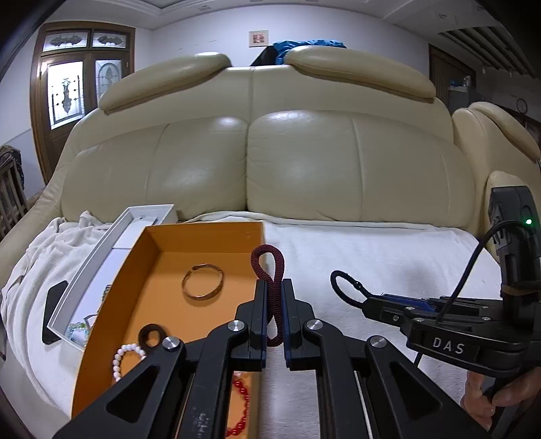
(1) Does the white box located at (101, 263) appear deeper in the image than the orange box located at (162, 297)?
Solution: Yes
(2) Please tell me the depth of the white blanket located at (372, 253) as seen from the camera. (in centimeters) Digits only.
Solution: 32.8
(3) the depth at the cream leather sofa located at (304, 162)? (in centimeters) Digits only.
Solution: 40.9
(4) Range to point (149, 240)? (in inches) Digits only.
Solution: 11.8
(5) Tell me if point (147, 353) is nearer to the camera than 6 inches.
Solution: No
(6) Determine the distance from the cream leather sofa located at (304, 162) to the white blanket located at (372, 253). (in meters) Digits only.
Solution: 0.225
